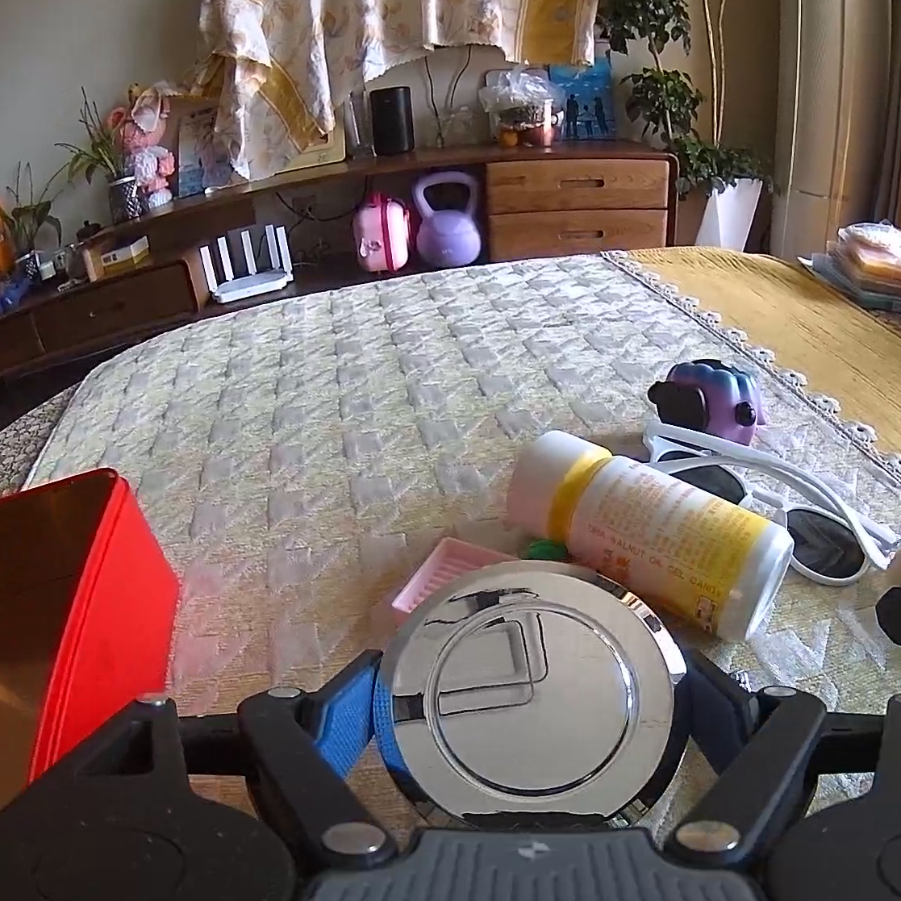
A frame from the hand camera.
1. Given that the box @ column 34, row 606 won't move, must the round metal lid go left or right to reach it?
left
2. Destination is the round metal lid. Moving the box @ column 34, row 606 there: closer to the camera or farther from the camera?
closer
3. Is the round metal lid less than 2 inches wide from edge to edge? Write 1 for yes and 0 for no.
0
